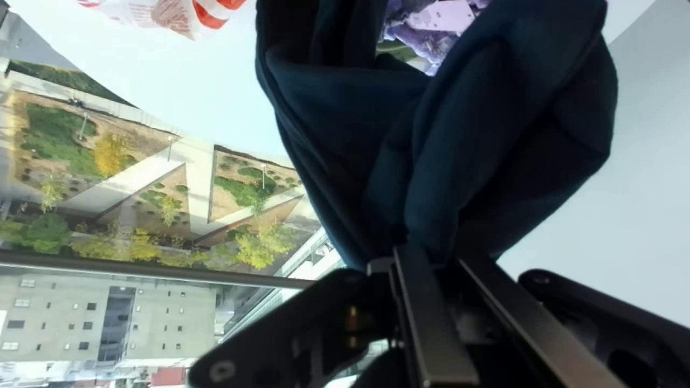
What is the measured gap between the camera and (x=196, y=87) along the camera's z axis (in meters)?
0.702

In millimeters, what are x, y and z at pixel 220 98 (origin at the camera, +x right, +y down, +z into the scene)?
(-235, -181, 736)

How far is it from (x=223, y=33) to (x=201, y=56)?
0.063 m

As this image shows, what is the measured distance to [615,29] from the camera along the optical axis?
67.4cm

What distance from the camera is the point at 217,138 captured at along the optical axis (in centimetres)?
84.7

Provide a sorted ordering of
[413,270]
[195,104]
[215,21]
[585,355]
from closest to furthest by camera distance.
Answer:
[585,355]
[413,270]
[215,21]
[195,104]

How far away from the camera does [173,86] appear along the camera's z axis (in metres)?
0.697

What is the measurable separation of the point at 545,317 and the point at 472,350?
1.9 cm

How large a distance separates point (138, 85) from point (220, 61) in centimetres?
16.1

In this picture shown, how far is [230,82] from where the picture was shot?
2.290ft

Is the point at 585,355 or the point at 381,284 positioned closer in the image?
the point at 585,355

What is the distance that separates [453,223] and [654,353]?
0.190ft

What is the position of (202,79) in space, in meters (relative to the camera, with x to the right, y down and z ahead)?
(-0.251, -0.203, 0.687)

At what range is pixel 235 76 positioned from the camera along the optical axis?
68.8cm

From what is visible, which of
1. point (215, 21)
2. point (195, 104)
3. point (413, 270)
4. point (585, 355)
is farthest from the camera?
point (195, 104)

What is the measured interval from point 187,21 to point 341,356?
59.1cm

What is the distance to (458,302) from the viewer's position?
0.442ft

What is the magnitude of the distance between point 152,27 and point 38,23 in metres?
0.171

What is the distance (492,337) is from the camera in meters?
0.103

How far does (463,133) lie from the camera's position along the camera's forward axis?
0.393ft

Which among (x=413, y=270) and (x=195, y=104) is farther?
(x=195, y=104)

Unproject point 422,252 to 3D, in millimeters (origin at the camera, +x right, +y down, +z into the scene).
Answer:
(24, 18, 126)

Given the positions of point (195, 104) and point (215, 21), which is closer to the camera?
point (215, 21)
